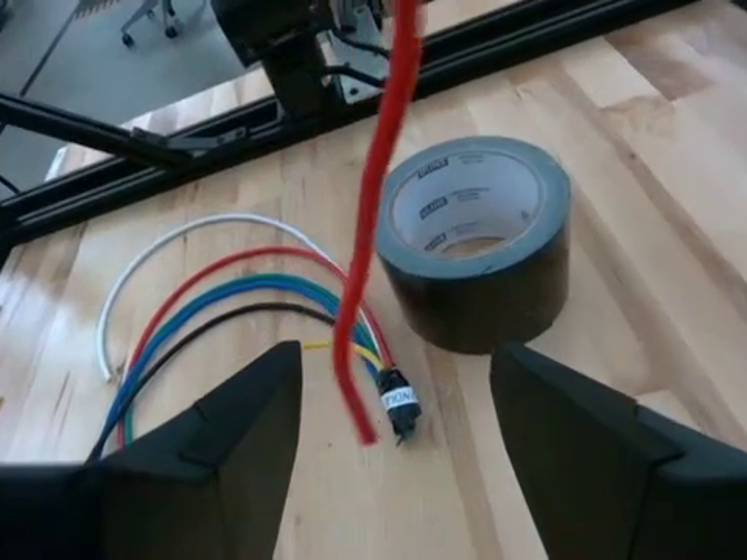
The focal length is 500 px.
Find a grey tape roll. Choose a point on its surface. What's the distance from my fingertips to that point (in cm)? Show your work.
Where the fingertips would meet: at (400, 361), depth ≈ 10.9 cm
Grey tape roll: at (480, 189), depth ≈ 30.0 cm
Forward = object depth − fingertip depth = 30.0 − 10.9 = 19.1 cm
Right of the fingertips ≈ 6.6 cm
Down from the fingertips ≈ -7.0 cm
Straight-line distance = √(forward² + right² + down²) = √(19.1² + 6.6² + (-7.0)²) = 21.4 cm
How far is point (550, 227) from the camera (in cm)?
23.9
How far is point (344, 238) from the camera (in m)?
0.385
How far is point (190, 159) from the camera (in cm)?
49.0
